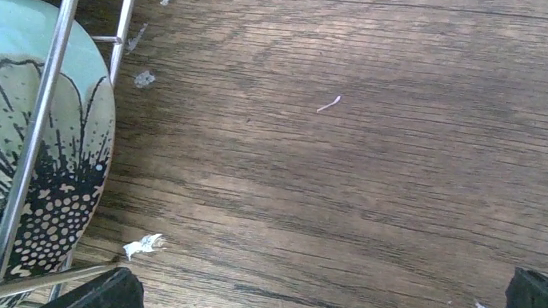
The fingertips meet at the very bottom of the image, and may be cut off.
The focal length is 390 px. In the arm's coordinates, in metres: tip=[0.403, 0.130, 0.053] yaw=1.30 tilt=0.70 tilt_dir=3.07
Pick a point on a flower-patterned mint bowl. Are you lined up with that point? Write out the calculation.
Flower-patterned mint bowl: pixel (76, 147)
Spot straight below the gripper: (342, 281)
Offset right in the image ≈ -0.073 m
Offset up in the image ≈ 0.039 m
Image right, in the arm's axes = (cos(yaw), sin(yaw)) = (cos(1.30), sin(1.30)) = (0.267, 0.964)
Image up, in the arm's axes = (-sin(yaw), cos(yaw)) = (-0.964, 0.267)
Move = offset right × image right + offset up × image up = -0.073 × (0.267, 0.964) + 0.039 × (-0.964, 0.267) = (-0.057, -0.060) m
New position = tip + move = (0.403, 0.130) + (-0.057, -0.060) = (0.346, 0.070) m
Length of the move = √((-0.057)² + (-0.060)²) = 0.083 m
Lined up (within 0.02 m)? 0.083 ≥ 0.02, so no
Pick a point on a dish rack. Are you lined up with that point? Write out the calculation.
Dish rack: pixel (45, 88)
Spot straight below the gripper: (342, 281)
Offset right in the image ≈ -0.072 m
Offset up in the image ≈ 0.052 m
Image right, in the arm's axes = (cos(yaw), sin(yaw)) = (cos(1.30), sin(1.30)) = (0.267, 0.964)
Image up, in the arm's axes = (-sin(yaw), cos(yaw)) = (-0.964, 0.267)
Move = offset right × image right + offset up × image up = -0.072 × (0.267, 0.964) + 0.052 × (-0.964, 0.267) = (-0.069, -0.056) m
New position = tip + move = (0.403, 0.130) + (-0.069, -0.056) = (0.334, 0.074) m
Length of the move = √((-0.069)² + (-0.056)²) = 0.089 m
Lined up (within 0.02 m)? 0.089 ≥ 0.02, so no
